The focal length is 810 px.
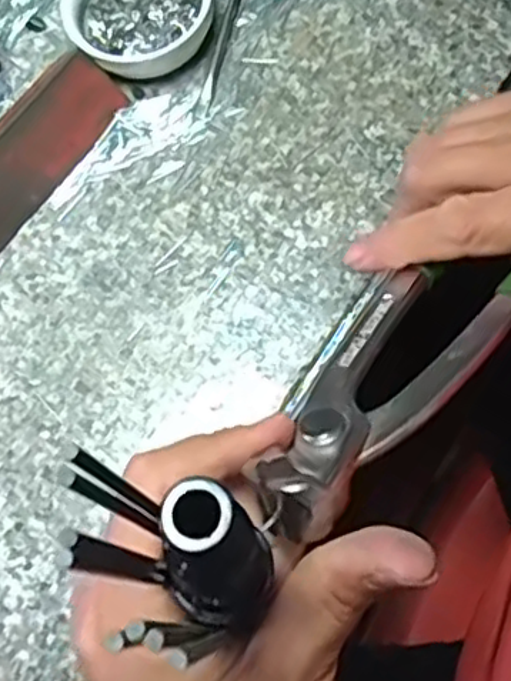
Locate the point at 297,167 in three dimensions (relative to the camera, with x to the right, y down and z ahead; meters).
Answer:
(0.020, -0.081, 0.375)

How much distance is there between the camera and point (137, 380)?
13.84 inches

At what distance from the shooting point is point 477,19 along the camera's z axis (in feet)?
1.278

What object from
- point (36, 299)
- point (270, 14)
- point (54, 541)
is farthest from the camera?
point (270, 14)

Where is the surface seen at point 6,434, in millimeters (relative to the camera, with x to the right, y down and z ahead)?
(-105, 39, 351)

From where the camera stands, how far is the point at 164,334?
356mm

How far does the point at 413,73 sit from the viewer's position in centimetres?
38.4

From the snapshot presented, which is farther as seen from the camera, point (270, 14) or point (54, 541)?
point (270, 14)

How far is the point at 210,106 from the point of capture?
39.1 cm

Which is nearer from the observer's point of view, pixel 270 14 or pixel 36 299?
pixel 36 299

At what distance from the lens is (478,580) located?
0.541 metres

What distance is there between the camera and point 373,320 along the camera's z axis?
256mm

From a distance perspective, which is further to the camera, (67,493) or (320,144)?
(320,144)

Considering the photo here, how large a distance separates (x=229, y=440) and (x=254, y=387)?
0.126 m

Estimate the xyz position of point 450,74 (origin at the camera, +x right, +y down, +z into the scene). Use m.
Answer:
(0.095, -0.129, 0.382)

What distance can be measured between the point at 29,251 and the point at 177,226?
0.070 meters

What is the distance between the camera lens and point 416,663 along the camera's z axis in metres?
0.524

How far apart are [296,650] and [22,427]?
187mm

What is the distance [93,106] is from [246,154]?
0.262 ft

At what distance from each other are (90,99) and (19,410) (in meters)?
0.153

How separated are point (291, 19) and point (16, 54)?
14.5 cm

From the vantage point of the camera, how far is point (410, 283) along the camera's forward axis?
270mm

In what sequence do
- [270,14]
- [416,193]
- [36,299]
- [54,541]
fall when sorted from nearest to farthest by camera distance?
[416,193]
[54,541]
[36,299]
[270,14]
